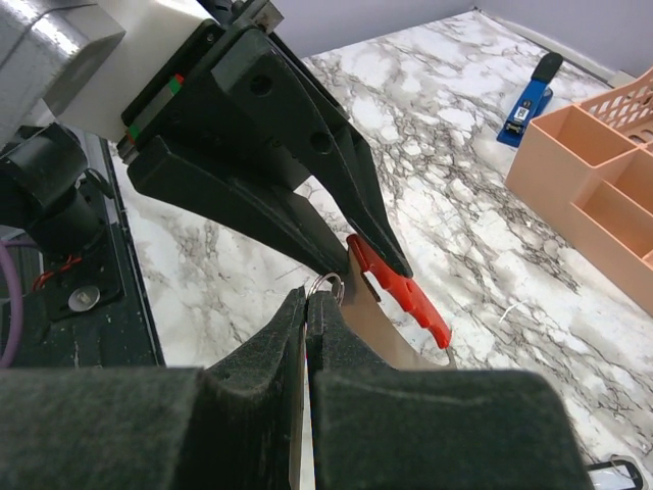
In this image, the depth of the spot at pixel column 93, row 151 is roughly 54.7 cm.
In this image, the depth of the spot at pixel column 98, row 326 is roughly 38.3 cm.
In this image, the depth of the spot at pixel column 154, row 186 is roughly 14.3 cm.
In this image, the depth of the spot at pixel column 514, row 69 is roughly 63.5 cm.
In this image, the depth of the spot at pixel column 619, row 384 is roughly 33.2 cm.
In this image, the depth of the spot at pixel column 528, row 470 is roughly 2.9 cm.
